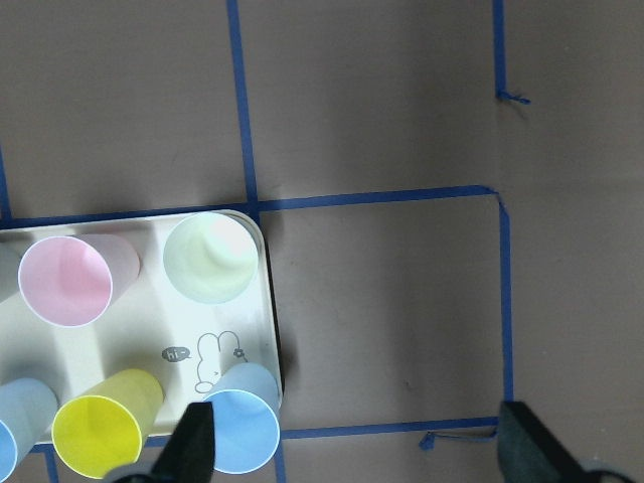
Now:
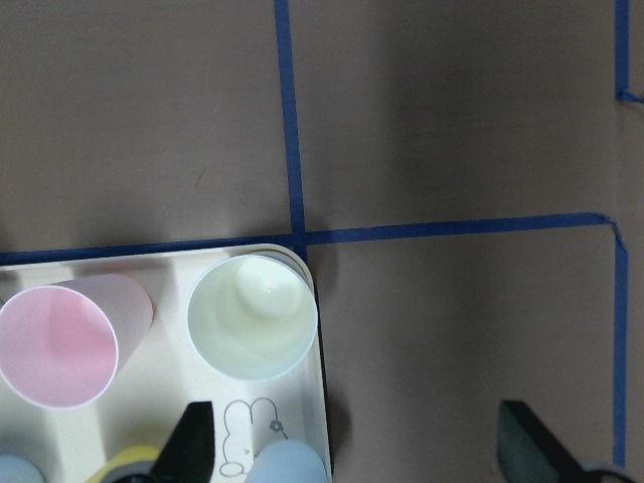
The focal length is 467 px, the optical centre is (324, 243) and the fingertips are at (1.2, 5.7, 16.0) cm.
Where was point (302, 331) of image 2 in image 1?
[256, 277]
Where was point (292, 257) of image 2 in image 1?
[247, 220]
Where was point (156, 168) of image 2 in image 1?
[139, 151]
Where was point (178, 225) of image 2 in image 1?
[158, 196]
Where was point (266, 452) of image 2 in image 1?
[230, 372]
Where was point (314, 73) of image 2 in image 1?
[262, 78]
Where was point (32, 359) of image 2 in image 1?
[47, 295]
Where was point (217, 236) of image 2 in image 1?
[189, 205]
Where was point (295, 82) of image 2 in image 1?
[247, 84]
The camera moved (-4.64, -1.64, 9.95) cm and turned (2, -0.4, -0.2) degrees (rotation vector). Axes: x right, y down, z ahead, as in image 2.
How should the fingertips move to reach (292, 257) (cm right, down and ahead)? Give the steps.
In image 1: (247, 220)
Lens distortion: small
Without the rotation = (247, 220) rotated by (-2, 0.4, 0.2) degrees = (250, 236)
Disparity in x = 250 - 292 = -42 px
Pixels from centre = 250 - 324 = -74 px
Depth = (focal length * move right - pixels from centre * move ahead) / disparity = (467 * (-4.64) - (-74) * 9.95) / (-42) = (-2166.88 - (-736.3)) / (-42) = -1430.58 / (-42) = 34.1 cm
Right of the camera = (x - centre x) * depth / focal length = (292 - 324) * 34.1 / 467 = -2.3 cm
Down from the camera = (y - centre y) * depth / focal length = (257 - 243) * 34.1 / 467 = 1.0 cm
Offset = (right, down, depth) - fingertips = (-2.3, 1.0, 34.1) - (1.2, 5.7, 16.0) = (-3.5, -4.7, 18.1) cm
Is that point where the fingertips would close? no
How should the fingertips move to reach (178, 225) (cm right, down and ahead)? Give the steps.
In image 1: (158, 196)
Lens distortion: small
Without the rotation = (158, 196) rotated by (-2, 0.4, 0.2) degrees = (162, 212)
Disparity in x = 162 - 178 = -16 px
Pixels from centre = 162 - 324 = -162 px
Depth = (focal length * move right - pixels from centre * move ahead) / disparity = (467 * (-4.64) - (-162) * 9.95) / (-16) = (-2166.88 - (-1611.9)) / (-16) = -554.98 / (-16) = 34.7 cm
Right of the camera = (x - centre x) * depth / focal length = (178 - 324) * 34.7 / 467 = -10.8 cm
Down from the camera = (y - centre y) * depth / focal length = (225 - 243) * 34.7 / 467 = -1.3 cm
Offset = (right, down, depth) - fingertips = (-10.8, -1.3, 34.7) - (1.2, 5.7, 16.0) = (-12.0, -7.0, 18.7) cm
Is that point where the fingertips would close? no
